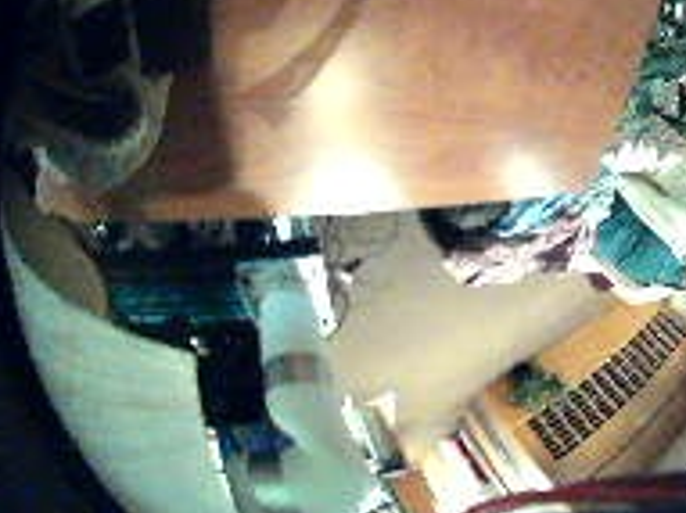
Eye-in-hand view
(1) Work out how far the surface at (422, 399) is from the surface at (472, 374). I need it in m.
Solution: 0.75 meters
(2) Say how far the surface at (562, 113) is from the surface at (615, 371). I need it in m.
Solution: 5.54 meters
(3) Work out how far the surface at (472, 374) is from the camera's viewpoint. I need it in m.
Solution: 3.38 meters
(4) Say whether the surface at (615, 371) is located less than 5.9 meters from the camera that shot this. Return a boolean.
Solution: true
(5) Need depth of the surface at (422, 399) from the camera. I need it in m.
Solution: 3.50 meters
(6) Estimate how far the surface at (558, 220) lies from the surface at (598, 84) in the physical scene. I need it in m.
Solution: 0.40 meters
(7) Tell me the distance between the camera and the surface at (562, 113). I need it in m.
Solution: 0.23 meters
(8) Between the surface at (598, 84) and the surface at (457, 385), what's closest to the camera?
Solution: the surface at (598, 84)
